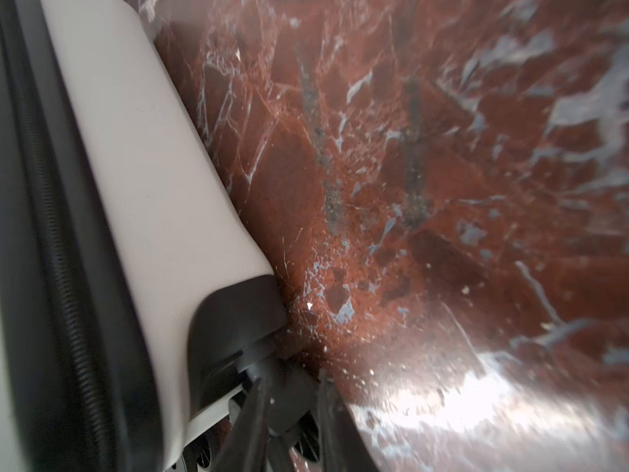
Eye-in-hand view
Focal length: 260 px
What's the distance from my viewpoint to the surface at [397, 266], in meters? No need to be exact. 0.12 m
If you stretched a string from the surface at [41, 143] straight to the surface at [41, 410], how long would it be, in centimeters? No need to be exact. 10 cm
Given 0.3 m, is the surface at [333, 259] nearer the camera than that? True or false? true
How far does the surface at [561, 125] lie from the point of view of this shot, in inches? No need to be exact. 3 in
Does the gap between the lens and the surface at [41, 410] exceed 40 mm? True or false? true
